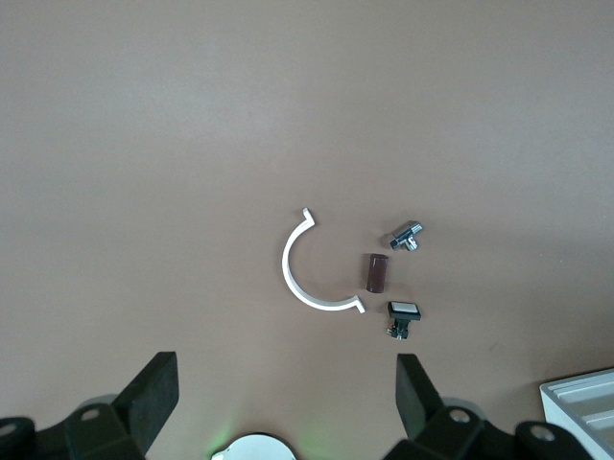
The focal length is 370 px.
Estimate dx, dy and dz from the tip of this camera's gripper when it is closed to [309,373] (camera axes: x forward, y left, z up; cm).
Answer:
(51.4, -0.9, -19.3)

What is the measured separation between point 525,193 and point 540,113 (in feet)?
0.41

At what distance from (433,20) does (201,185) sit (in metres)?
0.44

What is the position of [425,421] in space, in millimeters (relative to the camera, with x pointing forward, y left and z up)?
(113, -35, -57)

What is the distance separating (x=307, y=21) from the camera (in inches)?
21.99

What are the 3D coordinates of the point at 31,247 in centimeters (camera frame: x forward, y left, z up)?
(65.1, 49.3, -2.4)

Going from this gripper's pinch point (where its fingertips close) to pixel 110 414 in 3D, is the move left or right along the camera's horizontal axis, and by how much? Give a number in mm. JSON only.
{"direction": "left", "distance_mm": 48}

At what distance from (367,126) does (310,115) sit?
92 millimetres

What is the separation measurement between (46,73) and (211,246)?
0.38m

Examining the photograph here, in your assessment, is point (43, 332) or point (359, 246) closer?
point (359, 246)

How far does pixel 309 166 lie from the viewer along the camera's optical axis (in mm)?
603

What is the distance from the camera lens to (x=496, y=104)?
0.57 metres

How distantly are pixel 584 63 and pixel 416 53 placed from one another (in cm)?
25.1

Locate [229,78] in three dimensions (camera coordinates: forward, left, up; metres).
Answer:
(0.580, 0.126, 0.245)

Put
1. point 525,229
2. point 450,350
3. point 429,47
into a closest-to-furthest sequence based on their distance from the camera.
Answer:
1. point 429,47
2. point 525,229
3. point 450,350

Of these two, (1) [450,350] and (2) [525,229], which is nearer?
(2) [525,229]

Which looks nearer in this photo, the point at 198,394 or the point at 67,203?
the point at 67,203

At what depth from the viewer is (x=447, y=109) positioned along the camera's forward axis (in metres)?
0.58

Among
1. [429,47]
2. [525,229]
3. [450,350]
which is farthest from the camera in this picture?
[450,350]

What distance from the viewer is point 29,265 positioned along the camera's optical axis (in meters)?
0.66

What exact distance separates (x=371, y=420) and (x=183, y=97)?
0.66 meters

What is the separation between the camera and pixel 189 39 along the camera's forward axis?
0.57 metres

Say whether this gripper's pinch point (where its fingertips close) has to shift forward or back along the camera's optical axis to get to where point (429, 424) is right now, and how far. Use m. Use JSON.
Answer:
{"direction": "back", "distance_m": 0.058}

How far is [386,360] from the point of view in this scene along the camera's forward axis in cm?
66.7

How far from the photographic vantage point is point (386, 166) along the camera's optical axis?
23.54 inches

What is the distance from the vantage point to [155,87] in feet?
1.93

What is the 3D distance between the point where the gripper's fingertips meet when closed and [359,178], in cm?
47.4
